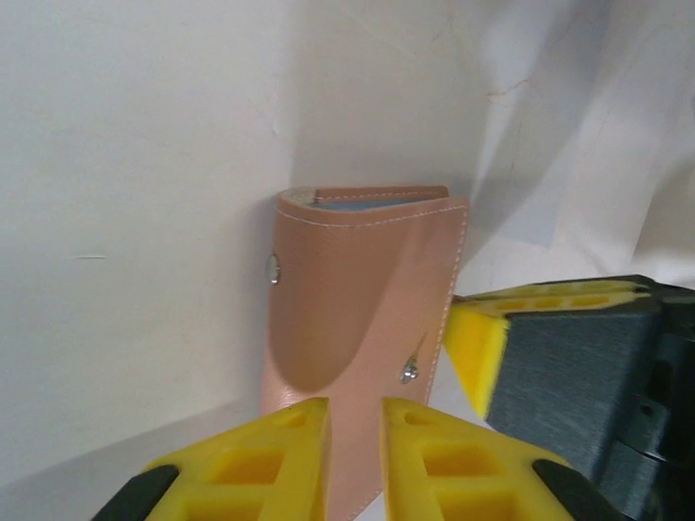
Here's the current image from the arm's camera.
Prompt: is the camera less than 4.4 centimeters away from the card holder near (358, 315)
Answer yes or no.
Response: No.

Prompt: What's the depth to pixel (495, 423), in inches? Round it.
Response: 5

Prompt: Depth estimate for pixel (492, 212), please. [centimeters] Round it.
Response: 19

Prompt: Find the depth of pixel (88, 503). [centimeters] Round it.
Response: 9

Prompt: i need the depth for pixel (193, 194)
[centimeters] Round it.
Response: 8

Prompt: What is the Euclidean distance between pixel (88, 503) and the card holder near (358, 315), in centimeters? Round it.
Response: 7

